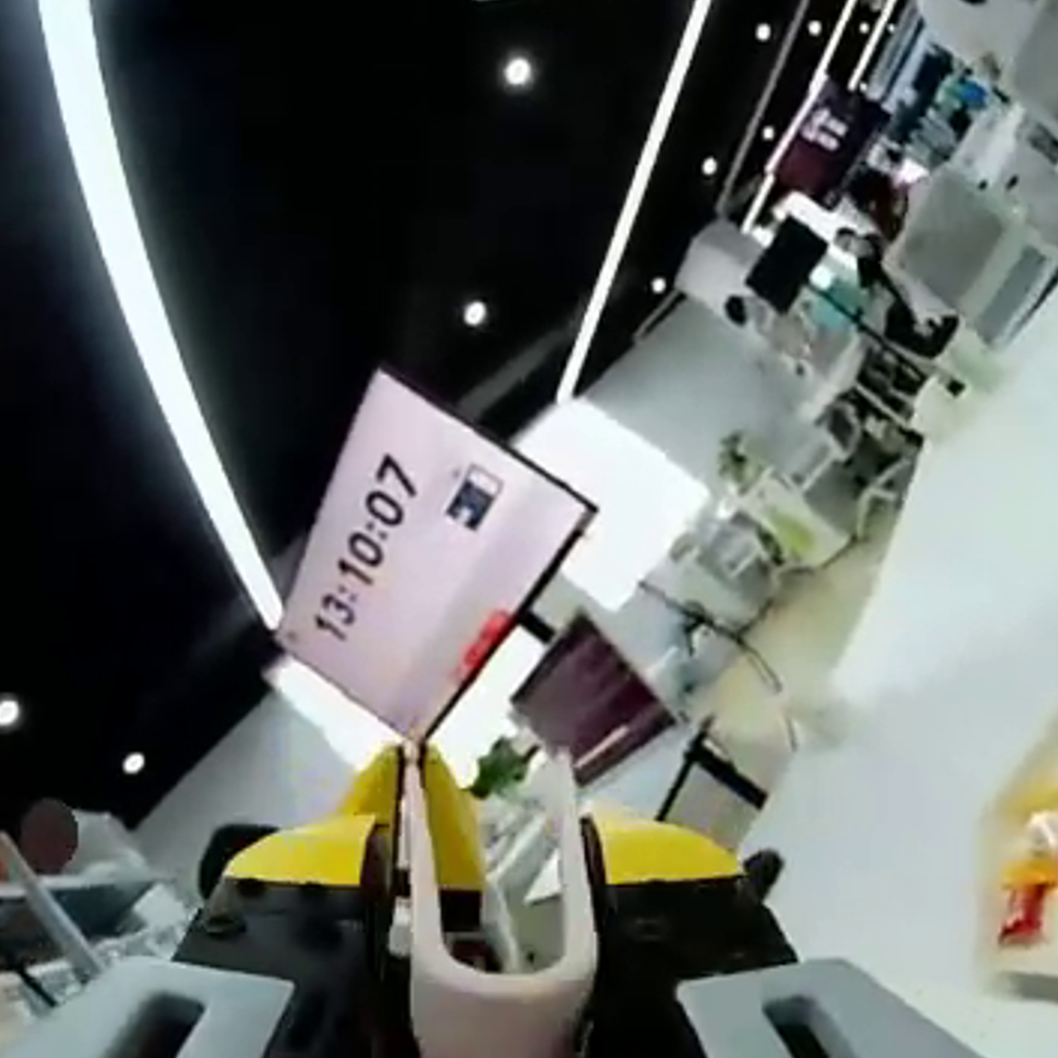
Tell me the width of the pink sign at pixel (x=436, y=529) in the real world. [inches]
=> 13.1 in
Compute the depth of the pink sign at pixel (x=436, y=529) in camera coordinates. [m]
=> 0.886 m
